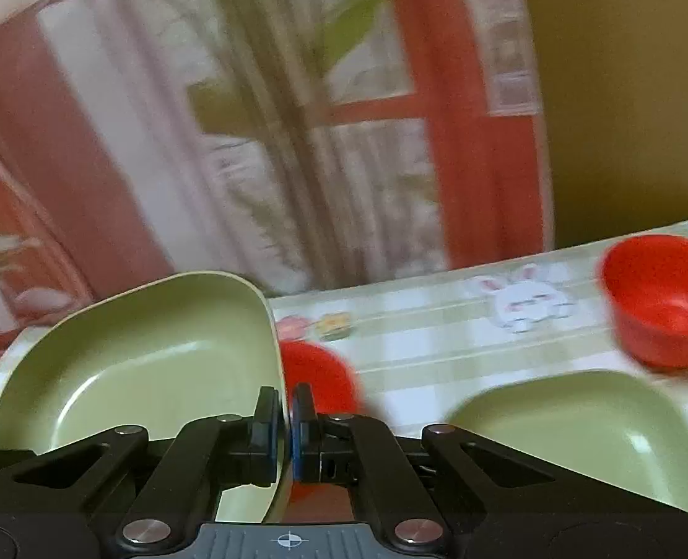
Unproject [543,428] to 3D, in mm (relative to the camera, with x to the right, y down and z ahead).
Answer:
(116, 83, 239)

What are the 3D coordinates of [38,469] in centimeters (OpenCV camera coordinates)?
(-5.2, 3.3, 6.3)

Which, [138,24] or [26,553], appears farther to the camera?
[138,24]

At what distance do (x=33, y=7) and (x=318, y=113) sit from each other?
282 millimetres

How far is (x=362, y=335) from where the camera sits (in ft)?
1.240

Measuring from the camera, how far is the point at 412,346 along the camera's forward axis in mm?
354

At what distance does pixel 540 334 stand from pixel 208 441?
30.2 cm

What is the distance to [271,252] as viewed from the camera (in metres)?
0.480

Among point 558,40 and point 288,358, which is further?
point 558,40

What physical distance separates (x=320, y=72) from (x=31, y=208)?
1.129ft

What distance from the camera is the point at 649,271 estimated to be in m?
0.305

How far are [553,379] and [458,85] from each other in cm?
25.7

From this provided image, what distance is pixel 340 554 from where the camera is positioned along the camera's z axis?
5.3 cm

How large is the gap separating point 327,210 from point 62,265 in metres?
0.325

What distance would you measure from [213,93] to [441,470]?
0.374m

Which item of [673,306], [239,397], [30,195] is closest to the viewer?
[239,397]

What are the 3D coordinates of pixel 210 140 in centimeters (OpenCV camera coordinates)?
(-12.0, -12.8, 39.9)

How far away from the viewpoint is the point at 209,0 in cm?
31.6

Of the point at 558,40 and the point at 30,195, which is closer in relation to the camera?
the point at 558,40

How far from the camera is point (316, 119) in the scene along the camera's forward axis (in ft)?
1.272

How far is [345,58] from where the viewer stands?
1.163 feet

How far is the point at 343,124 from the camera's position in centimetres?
39.1

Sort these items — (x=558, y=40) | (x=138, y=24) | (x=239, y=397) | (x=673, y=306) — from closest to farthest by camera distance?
(x=239, y=397) → (x=673, y=306) → (x=138, y=24) → (x=558, y=40)
